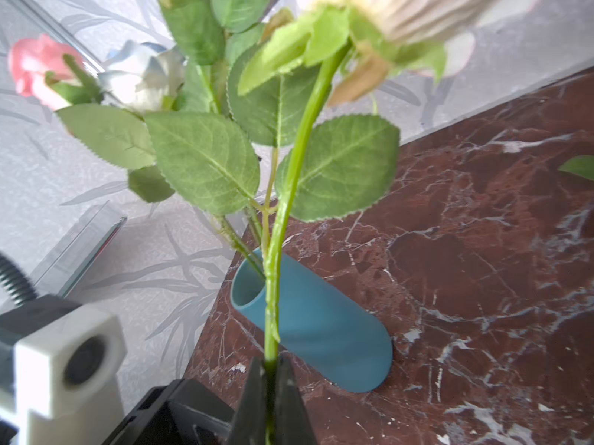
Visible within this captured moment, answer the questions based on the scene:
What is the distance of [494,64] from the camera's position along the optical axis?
0.460 meters

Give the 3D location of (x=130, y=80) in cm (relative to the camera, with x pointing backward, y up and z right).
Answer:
(-18.7, 10.7, -13.5)

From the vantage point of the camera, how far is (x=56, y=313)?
0.098 meters

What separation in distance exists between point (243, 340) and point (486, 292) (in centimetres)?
43.6

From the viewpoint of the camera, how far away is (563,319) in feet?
0.897

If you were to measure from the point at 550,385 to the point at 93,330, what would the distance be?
362 mm

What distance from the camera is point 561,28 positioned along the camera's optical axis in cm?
41.1

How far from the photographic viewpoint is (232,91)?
9.1cm

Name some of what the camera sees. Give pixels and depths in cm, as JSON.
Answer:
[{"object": "teal vase", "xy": [321, 338], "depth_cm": 26.7}]

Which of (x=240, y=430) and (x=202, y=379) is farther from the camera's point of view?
(x=202, y=379)

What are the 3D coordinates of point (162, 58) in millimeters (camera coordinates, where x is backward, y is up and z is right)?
(-194, 126, -111)

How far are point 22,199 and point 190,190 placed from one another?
70.1cm

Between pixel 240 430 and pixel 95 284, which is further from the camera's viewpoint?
pixel 95 284

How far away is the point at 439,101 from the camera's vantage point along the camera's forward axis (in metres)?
0.521

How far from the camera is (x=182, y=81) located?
20.5 cm

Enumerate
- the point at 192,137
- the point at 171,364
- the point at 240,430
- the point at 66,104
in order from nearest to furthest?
the point at 240,430 < the point at 192,137 < the point at 66,104 < the point at 171,364

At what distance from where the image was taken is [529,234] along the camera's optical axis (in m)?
0.331

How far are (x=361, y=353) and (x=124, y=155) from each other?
310 mm
